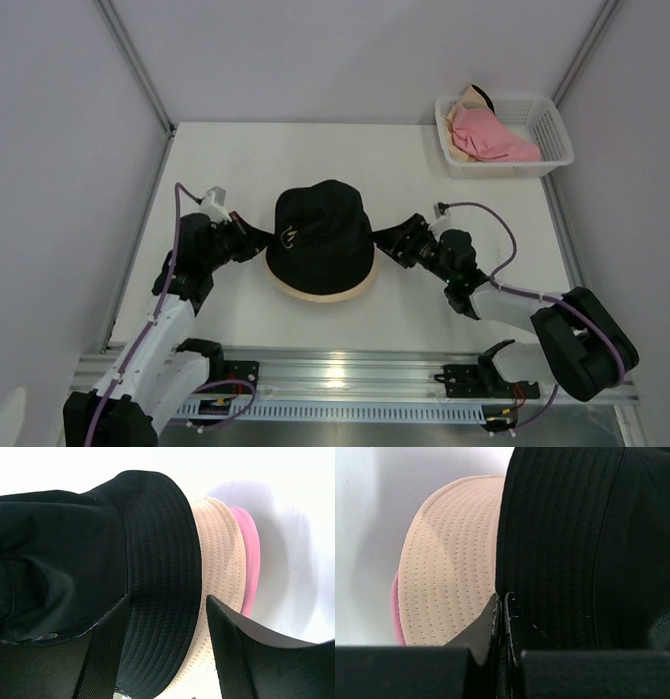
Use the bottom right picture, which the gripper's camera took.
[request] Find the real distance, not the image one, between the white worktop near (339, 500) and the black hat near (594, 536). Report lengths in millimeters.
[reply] Roughly 202 mm.
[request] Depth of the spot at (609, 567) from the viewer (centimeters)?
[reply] 13.7 cm from the camera.
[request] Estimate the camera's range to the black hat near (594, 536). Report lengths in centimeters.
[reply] It's roughly 13.9 cm from the lens.
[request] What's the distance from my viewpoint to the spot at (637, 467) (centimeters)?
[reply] Somewhere near 14.4 cm.
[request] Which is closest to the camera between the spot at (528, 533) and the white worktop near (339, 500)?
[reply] Closer: the spot at (528, 533)
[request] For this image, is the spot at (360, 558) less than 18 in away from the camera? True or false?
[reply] True
